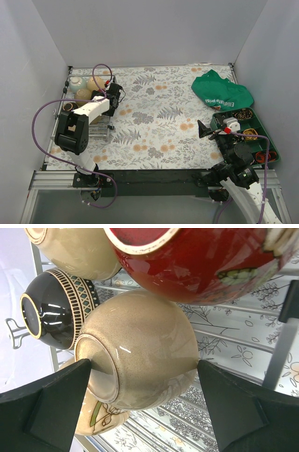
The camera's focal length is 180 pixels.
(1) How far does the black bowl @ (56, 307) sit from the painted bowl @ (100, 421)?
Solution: About 5.2 inches apart.
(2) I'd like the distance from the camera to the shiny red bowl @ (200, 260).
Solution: Estimated at 3.0 inches.
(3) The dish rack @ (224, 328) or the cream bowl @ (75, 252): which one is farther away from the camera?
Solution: The dish rack is further.
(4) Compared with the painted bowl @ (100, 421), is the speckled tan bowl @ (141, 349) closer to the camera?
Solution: Yes.
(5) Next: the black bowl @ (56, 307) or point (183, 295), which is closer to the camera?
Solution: Looks like point (183, 295).
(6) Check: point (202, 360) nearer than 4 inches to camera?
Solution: No.
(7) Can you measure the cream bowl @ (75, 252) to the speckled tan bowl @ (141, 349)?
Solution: My estimate is 3.8 inches.
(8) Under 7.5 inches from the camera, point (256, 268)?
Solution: Yes.
